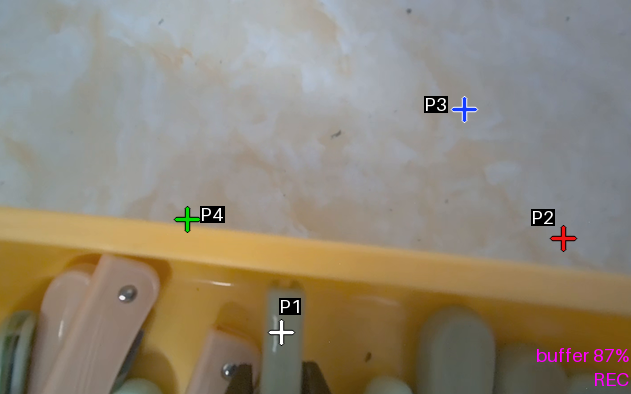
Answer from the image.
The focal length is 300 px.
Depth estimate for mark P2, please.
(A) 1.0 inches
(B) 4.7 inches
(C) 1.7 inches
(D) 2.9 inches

(B)

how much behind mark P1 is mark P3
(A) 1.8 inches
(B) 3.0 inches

(A)

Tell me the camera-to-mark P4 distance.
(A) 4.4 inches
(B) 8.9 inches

(A)

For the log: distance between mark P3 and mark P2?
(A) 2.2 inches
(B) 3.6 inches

(A)

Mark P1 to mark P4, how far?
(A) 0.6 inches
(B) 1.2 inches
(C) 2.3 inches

(C)

